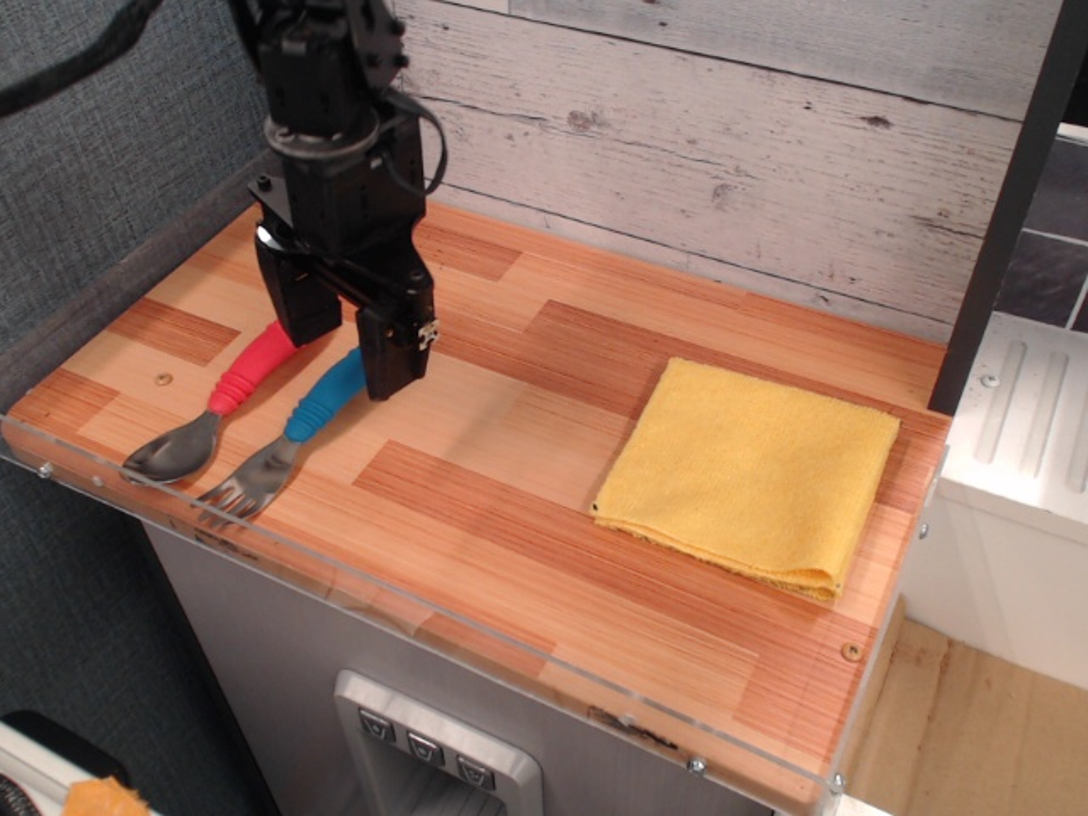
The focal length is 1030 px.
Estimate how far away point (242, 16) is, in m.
0.339
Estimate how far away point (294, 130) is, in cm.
36.0
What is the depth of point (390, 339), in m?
0.392
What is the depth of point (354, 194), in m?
0.378
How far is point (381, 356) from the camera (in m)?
0.397
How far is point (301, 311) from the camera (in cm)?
44.3
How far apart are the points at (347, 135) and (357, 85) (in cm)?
1.7
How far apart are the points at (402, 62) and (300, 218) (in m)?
0.070
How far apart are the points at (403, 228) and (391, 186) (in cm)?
1.7
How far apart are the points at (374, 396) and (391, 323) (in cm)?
4.5
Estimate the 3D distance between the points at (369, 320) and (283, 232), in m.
0.064
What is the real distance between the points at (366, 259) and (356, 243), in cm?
1.1
